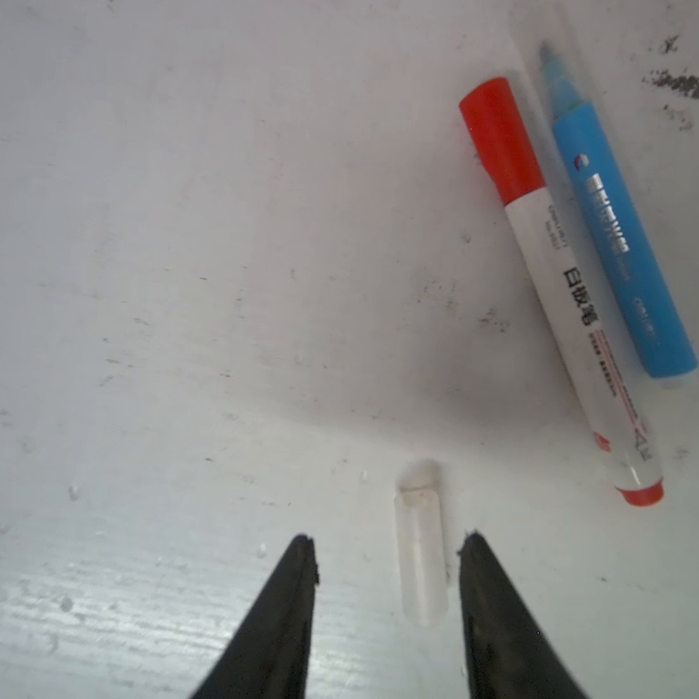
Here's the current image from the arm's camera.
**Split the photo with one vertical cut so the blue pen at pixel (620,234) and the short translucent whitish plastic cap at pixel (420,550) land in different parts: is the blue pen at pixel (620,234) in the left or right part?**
Right

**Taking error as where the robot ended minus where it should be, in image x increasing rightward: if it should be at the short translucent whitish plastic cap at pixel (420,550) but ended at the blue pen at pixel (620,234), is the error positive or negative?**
Positive

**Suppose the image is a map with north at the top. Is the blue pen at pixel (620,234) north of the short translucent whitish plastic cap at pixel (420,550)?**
Yes

